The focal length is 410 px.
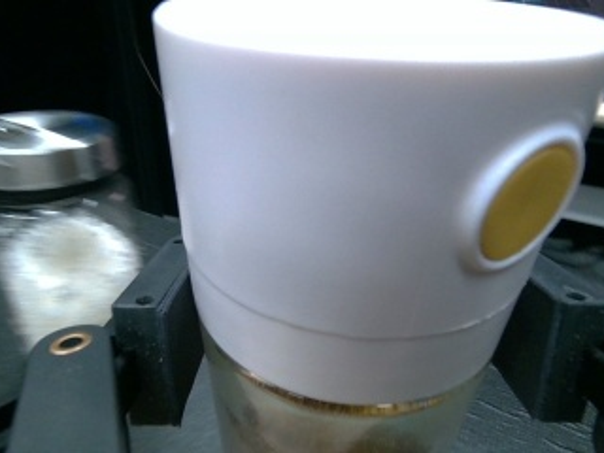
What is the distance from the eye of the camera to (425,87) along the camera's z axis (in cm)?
4.3

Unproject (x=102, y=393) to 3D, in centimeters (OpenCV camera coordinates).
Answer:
(-3.0, 2.5, 6.1)

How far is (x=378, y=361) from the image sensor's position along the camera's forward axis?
0.06m

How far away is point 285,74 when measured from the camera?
4.4cm

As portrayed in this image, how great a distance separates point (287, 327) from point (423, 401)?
0.03 meters

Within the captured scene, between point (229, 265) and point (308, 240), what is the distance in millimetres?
16

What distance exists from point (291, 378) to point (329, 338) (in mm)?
12

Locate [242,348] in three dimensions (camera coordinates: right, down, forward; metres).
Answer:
(-0.010, 0.021, 0.071)

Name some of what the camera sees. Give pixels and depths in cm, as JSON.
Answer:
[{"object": "white-capped bottle", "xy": [374, 218], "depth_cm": 5.1}]

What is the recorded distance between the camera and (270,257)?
0.188 ft

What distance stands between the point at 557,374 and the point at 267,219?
0.07m

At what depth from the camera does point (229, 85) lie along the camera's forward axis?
0.05m

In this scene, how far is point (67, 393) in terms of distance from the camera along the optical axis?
0.06 metres

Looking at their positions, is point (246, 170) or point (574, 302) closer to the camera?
point (246, 170)

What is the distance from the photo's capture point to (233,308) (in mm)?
68

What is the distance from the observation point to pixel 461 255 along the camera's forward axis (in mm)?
55

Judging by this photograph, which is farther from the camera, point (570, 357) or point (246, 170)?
point (570, 357)
